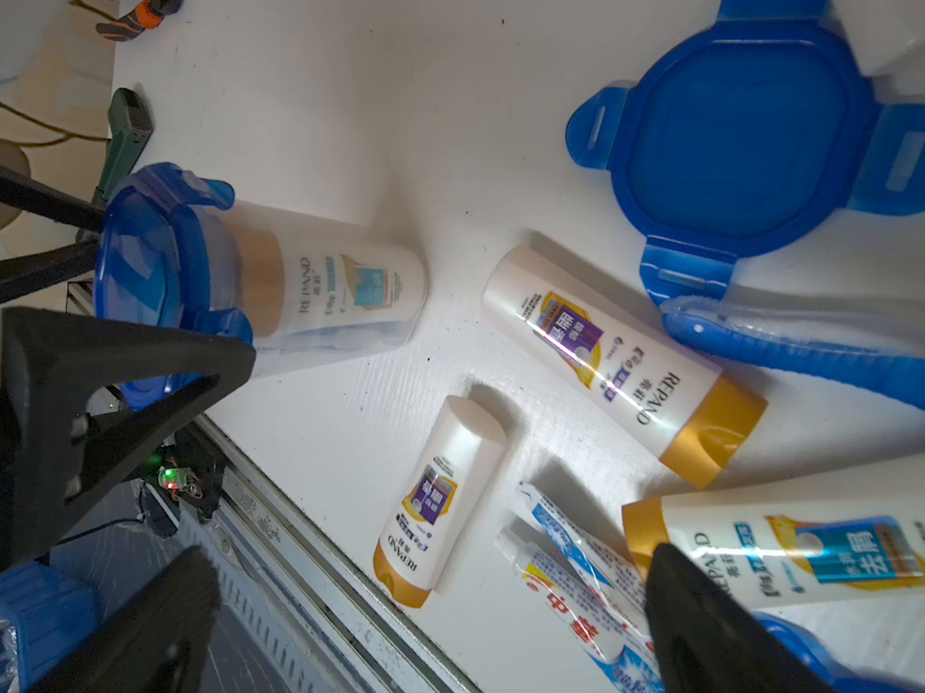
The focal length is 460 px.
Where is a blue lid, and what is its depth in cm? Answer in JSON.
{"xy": [749, 138], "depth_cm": 17.4}
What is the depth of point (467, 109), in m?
0.252
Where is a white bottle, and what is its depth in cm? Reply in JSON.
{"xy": [463, 449], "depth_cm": 23.4}
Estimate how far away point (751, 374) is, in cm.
18.2
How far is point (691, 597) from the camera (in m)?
0.083
